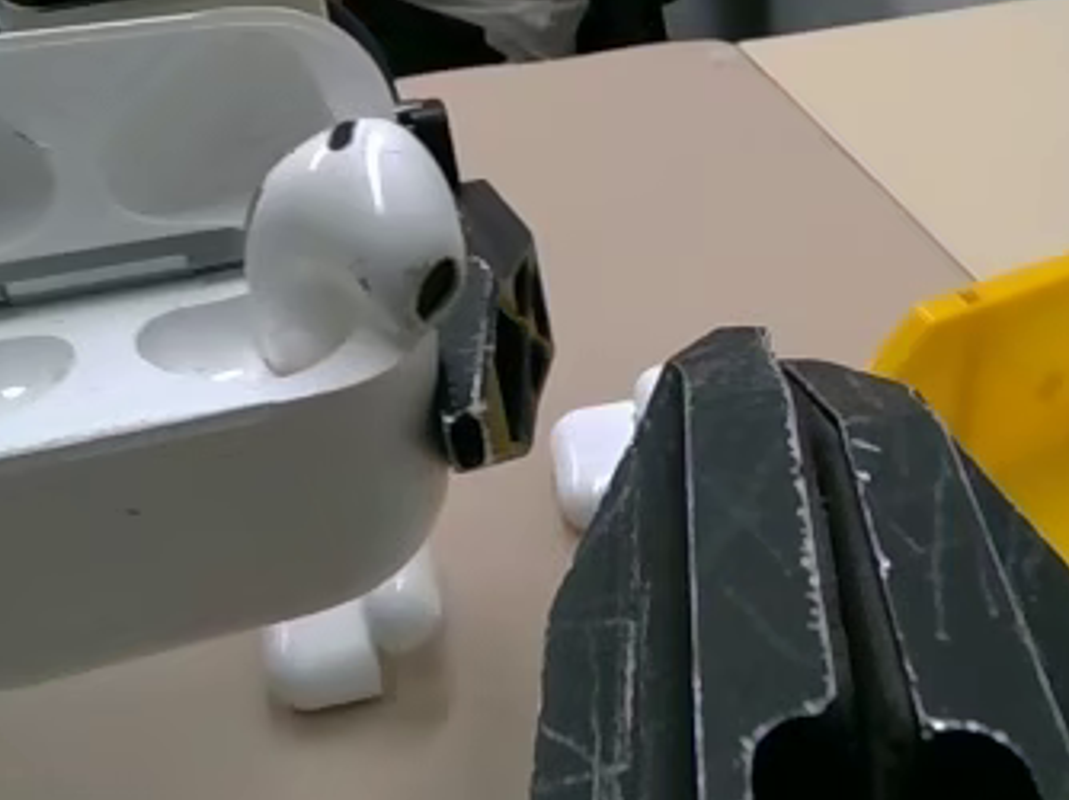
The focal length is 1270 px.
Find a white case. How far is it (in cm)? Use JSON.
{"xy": [40, 475], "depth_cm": 9.3}
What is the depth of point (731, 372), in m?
0.083
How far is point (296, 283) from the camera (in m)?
0.099
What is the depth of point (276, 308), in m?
0.100
